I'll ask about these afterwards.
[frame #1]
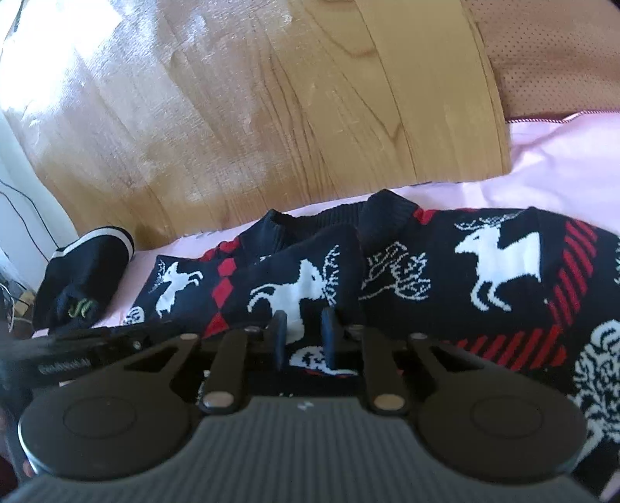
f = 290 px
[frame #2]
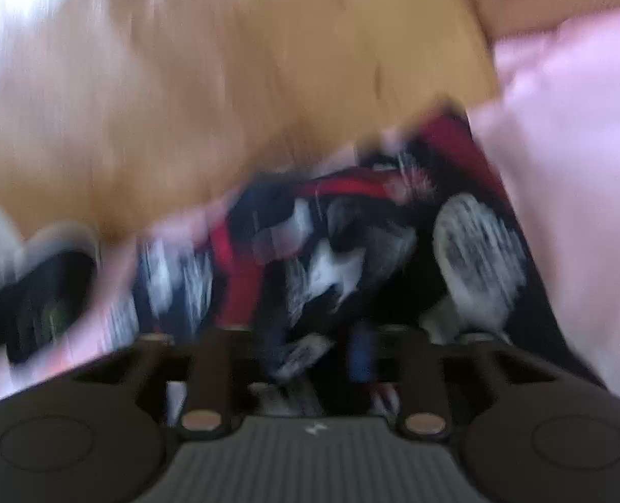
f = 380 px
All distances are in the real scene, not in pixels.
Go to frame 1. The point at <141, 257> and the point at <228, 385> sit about 43.0 cm from each other.
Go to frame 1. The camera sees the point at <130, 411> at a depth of 4.9 cm.
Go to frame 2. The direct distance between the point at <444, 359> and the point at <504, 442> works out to 3.0 cm.
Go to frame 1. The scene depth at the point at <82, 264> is 34.1 cm.
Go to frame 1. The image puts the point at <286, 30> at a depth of 15.7 cm.
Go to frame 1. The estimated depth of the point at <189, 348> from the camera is 8.0 cm.
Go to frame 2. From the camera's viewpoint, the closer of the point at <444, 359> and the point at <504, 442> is the point at <504, 442>.
